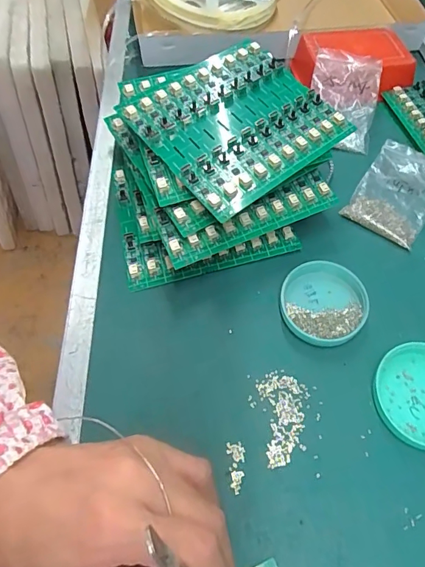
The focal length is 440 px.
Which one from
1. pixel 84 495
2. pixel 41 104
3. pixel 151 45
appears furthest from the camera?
pixel 41 104

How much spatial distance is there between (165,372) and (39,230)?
3.630 ft

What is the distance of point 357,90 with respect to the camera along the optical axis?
0.415 meters

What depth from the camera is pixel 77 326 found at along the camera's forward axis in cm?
33.4

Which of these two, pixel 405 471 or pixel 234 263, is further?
pixel 234 263

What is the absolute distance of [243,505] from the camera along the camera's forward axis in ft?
0.899

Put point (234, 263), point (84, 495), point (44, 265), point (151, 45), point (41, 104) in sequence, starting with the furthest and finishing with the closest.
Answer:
point (44, 265) → point (41, 104) → point (151, 45) → point (234, 263) → point (84, 495)

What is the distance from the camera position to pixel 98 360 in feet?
1.054

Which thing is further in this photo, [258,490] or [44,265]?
[44,265]

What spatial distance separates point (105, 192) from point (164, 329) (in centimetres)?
14.5

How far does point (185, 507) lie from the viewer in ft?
0.736

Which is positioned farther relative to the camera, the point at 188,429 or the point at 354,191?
the point at 354,191

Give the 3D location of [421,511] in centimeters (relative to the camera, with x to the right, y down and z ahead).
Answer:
(12.4, 13.3, 26.5)

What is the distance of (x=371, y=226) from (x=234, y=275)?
128 mm

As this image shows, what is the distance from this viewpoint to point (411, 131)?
418 mm

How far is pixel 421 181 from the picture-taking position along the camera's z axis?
384 millimetres

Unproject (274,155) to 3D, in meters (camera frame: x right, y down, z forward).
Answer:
(0.047, -0.096, 0.311)

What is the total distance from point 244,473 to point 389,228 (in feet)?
0.726

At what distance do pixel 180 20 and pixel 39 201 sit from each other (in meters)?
0.804

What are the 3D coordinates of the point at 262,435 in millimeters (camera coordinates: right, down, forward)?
(33, 94, 291)

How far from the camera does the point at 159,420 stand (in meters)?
0.299

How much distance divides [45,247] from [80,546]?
120.7 centimetres

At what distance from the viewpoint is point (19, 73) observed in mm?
871
